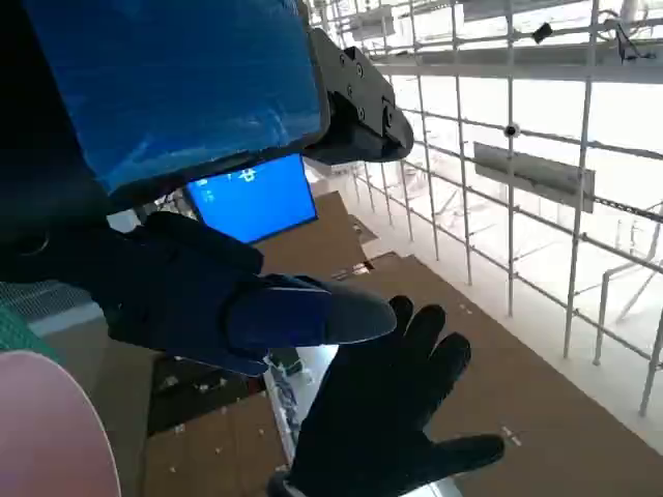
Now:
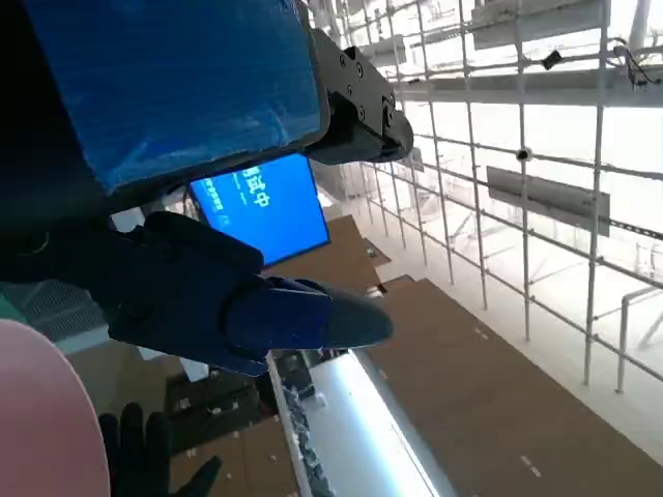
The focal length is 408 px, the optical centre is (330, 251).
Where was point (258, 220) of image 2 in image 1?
[243, 196]
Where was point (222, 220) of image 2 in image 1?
[205, 195]
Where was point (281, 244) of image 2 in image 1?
[266, 221]
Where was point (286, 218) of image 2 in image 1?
[272, 194]
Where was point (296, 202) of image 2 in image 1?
[283, 177]
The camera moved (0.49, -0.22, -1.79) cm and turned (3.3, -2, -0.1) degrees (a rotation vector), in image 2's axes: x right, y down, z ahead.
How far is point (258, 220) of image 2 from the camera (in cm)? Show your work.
Match in image 1: (243, 196)
Lens distortion: small
With the camera's turn undone = (243, 196) rotated by (-3.3, 2, 0.1) degrees = (258, 220)
Disparity in x = 258 − 258 = 0 px, too small to triangulate
Depth ≈ 132.3 cm
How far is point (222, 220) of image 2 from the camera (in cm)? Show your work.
Match in image 1: (205, 195)
Lens distortion: small
With the camera's turn undone = (205, 195) rotated by (-3.3, 2, 0.1) degrees = (221, 219)
Disparity in x = 221 − 222 = -1 px, too small to triangulate
Depth ≈ 129.1 cm
